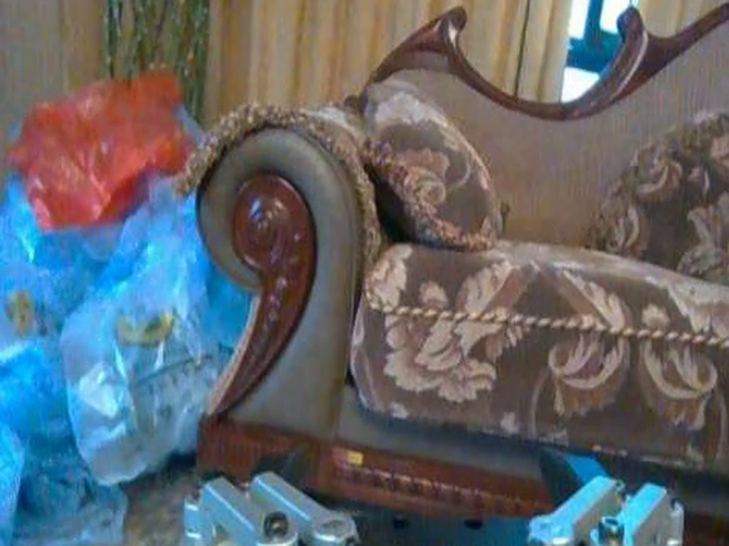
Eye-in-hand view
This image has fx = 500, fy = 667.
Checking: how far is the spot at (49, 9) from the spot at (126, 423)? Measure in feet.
6.0
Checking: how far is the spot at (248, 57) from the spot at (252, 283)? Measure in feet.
4.7
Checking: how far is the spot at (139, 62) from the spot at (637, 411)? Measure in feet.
5.7
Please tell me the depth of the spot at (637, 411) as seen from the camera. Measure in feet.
2.6
